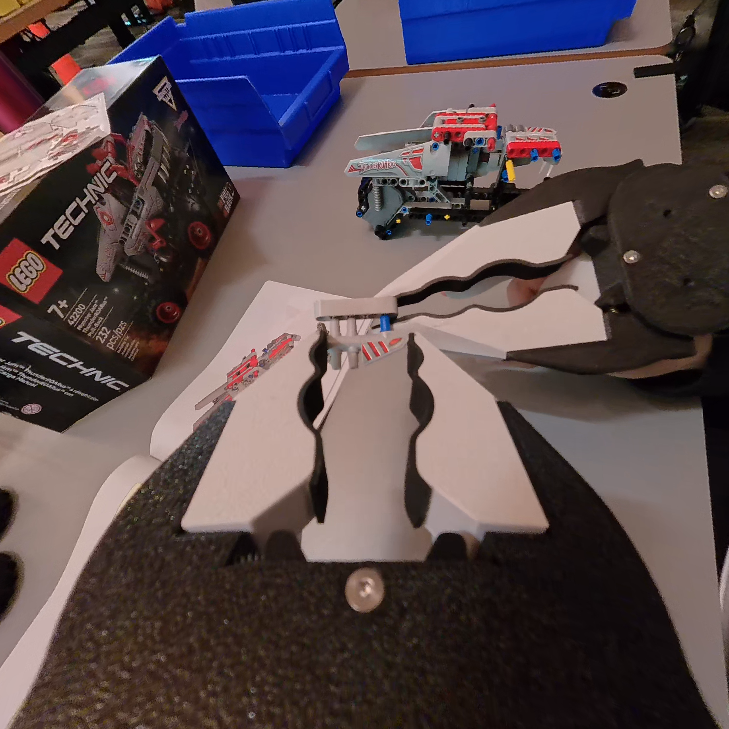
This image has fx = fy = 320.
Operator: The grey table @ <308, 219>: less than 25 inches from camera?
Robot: Yes.
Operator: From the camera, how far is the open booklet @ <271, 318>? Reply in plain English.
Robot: Depth: 12.2 inches.
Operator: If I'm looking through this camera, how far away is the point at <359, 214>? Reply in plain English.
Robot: Roughly 12.6 inches.
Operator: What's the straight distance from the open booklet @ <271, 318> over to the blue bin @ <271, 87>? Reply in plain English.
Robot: Straight line: 18.3 inches.
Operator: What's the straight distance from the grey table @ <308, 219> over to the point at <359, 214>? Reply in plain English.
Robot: I get 3.2 inches.
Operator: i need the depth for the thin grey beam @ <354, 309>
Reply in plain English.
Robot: Somewhere near 5.9 inches.
